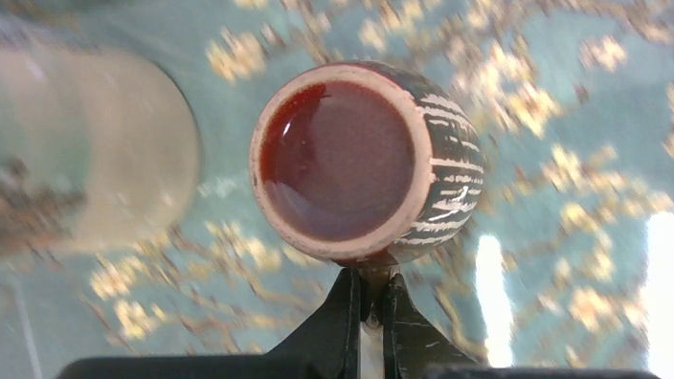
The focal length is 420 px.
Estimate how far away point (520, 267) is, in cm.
17.1
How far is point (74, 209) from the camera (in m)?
0.136
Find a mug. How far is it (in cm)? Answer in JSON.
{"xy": [369, 162], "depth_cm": 9.3}
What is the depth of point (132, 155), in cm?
15.2
